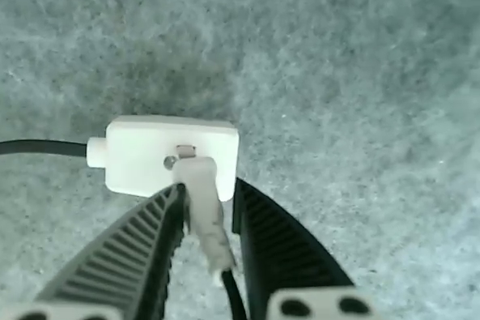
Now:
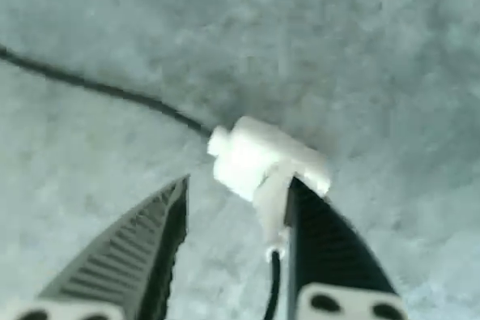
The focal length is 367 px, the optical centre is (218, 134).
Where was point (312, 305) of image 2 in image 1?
on the gripper
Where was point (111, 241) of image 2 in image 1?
on the gripper
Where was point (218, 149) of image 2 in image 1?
moved
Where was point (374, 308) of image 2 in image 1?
on the gripper
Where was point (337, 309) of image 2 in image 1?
on the gripper
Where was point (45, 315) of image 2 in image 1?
on the gripper
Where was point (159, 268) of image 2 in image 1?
on the gripper
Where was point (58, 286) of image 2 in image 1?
on the gripper
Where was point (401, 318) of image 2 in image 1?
on the gripper
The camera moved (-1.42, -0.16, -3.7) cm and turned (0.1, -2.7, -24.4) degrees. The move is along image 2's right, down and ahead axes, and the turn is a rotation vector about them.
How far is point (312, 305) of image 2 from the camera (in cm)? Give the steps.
Match in image 1: it moves with the camera, so can't triangulate
Depth ≈ 7.7 cm
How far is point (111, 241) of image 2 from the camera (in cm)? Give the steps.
Match in image 1: it moves with the camera, so can't triangulate
Depth ≈ 9.9 cm
